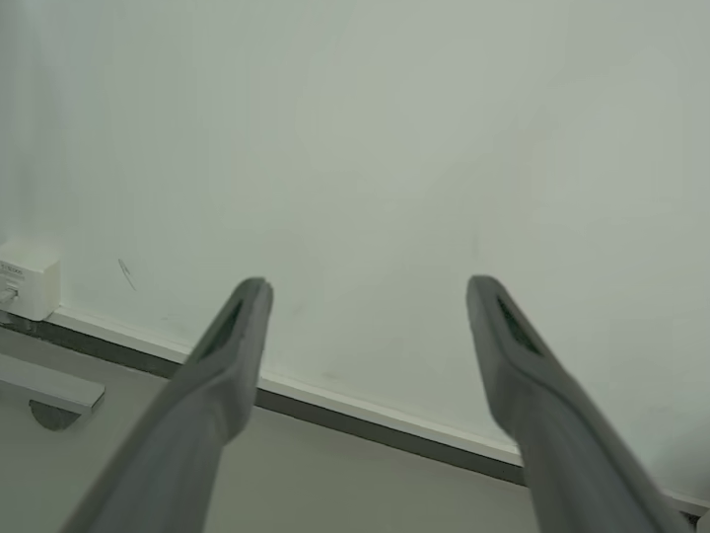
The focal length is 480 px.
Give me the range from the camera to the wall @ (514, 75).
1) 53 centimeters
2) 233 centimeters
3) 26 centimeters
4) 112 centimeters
1

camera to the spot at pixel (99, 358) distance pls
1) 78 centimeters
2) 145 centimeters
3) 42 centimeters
1

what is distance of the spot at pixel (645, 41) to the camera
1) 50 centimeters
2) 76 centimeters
1

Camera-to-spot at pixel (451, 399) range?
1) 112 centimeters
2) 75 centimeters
2

